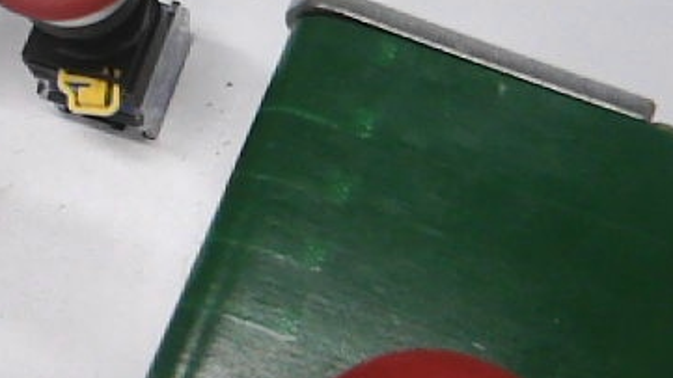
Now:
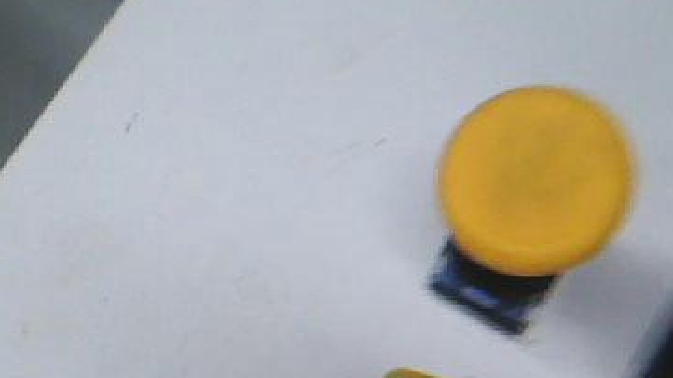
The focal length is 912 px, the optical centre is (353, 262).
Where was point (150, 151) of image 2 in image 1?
out of view
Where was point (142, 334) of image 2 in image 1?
out of view
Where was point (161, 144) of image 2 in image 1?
out of view
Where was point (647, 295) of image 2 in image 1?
hidden
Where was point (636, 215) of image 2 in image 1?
out of view
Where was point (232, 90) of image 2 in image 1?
out of view
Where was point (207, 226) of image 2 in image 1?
out of view
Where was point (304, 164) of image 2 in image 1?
out of view
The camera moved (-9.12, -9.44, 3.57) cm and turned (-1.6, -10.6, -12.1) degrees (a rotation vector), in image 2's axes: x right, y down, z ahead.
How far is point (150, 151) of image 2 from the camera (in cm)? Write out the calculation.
Match in image 1: out of view, so can't triangulate
Depth by eye: about 25.9 cm
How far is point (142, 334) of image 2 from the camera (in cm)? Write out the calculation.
Match in image 1: out of view, so can't triangulate
Depth by eye: about 25.0 cm
